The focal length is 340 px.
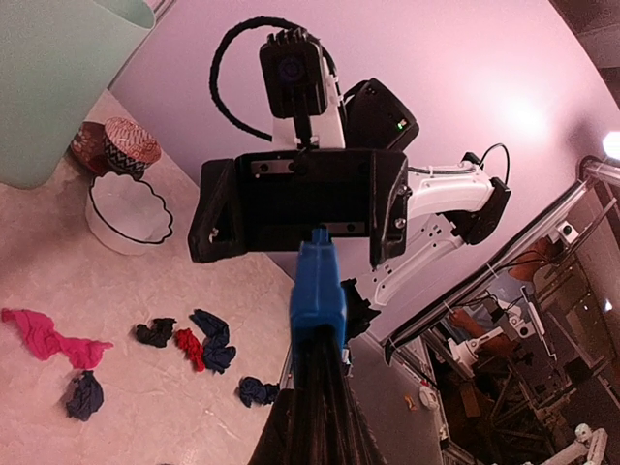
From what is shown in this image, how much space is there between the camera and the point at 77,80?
0.28 metres

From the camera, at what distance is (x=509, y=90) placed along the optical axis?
2.065 feet

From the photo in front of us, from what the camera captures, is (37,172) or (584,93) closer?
(37,172)

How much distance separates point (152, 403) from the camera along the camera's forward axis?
0.31m

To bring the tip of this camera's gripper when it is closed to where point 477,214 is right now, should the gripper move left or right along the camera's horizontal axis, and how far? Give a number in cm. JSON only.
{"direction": "right", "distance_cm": 25.4}

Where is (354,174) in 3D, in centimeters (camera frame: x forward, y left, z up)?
(21.3, -2.7, 3.7)

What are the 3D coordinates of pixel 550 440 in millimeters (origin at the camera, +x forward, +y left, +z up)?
(2009, -2019, -1745)

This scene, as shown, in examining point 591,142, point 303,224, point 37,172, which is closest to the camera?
point 303,224

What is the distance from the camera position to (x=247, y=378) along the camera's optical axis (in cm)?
44.0

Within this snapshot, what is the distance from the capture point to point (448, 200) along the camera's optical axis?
1.341ft

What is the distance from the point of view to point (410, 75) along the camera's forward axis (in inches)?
25.80

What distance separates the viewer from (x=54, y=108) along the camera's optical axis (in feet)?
0.92

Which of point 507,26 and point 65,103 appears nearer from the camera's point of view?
point 65,103

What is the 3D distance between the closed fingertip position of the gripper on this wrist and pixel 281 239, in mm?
139

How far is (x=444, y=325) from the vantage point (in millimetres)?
1384

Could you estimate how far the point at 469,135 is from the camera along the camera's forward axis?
67.9cm

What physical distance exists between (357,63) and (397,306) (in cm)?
58.9

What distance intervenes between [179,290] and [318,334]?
1.410 ft

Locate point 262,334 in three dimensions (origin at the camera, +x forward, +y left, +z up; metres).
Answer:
(0.549, 0.082, -0.169)

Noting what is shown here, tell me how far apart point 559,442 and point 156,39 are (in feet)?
11.61

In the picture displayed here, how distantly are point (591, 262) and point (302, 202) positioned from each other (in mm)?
4323

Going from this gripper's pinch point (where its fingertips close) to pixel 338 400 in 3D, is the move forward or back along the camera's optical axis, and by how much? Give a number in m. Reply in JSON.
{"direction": "back", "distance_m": 0.019}

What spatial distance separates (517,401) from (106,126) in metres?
3.46

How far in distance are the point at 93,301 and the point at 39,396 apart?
0.14m

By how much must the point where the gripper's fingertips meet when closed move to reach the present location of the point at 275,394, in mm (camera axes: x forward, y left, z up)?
(348, 51, -176)

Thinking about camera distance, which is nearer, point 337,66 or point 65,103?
point 65,103

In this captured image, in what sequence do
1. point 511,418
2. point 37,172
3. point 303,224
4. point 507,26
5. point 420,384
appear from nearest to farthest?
point 303,224 → point 37,172 → point 507,26 → point 420,384 → point 511,418
